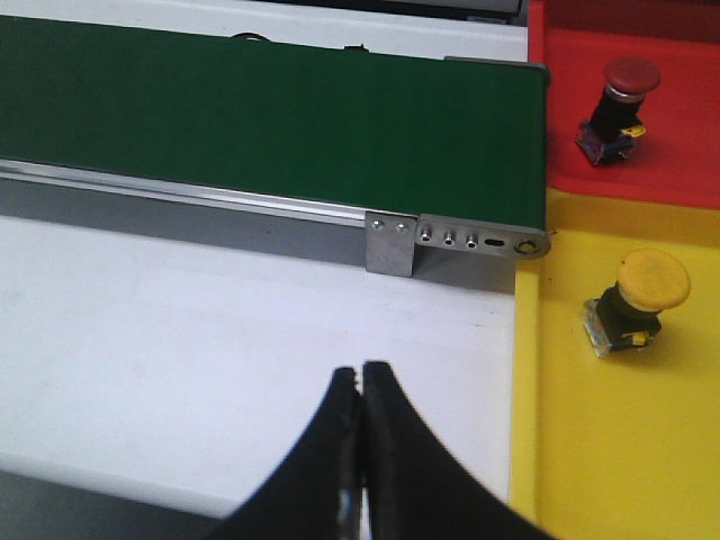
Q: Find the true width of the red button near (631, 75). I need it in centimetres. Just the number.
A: 3.6
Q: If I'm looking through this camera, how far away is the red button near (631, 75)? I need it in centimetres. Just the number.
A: 39.4
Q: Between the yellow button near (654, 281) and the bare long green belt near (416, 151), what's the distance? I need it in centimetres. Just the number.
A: 16.3
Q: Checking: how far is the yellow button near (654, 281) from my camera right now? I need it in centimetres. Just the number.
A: 30.3
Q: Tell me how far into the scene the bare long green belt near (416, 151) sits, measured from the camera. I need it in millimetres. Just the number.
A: 371
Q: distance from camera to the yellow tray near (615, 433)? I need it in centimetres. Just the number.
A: 33.3
